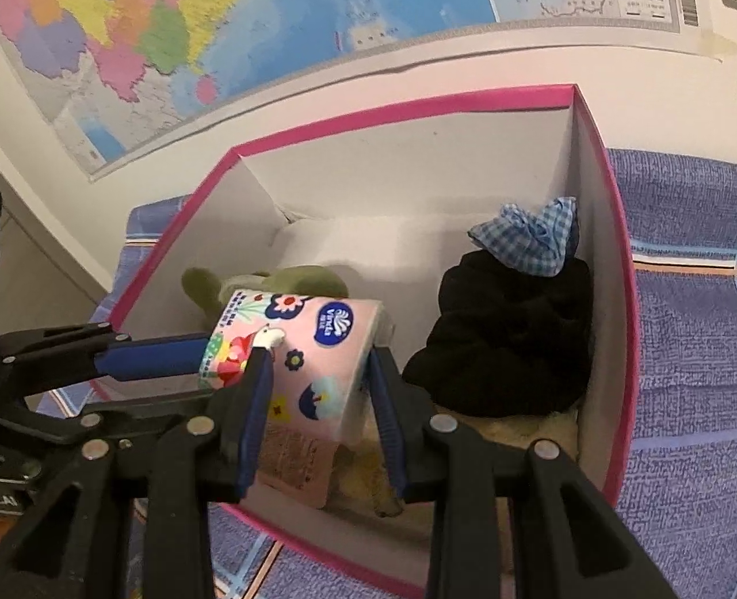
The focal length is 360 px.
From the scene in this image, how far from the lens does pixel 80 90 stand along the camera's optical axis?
319 mm

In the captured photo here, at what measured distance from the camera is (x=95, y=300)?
1.102 meters

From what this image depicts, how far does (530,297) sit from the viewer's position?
6.93 inches

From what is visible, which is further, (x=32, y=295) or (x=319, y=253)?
(x=32, y=295)

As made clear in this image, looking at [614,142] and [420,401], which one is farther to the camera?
[614,142]

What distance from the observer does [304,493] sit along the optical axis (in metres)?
0.180

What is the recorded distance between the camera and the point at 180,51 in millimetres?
242

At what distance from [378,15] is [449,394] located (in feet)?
0.777

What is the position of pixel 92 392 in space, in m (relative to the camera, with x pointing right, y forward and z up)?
(-0.334, 0.331, -0.124)

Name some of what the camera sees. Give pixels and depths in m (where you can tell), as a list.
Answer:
- crumpled blue-and-white checked cloth [534,239]: 0.177 m
- tissue pack [314,363]: 0.125 m
- blue-violet plaid bedspread [706,346]

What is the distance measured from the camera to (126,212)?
1.961 feet

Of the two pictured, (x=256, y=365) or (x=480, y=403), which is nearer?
(x=256, y=365)

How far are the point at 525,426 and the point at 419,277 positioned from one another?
5.62 inches

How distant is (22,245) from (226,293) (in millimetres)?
1279

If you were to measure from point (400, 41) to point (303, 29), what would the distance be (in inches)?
2.95

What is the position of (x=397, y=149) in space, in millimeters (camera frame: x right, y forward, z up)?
(23, 241, 108)

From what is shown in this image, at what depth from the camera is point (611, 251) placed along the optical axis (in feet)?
0.384

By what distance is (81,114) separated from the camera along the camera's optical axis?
36.9 centimetres
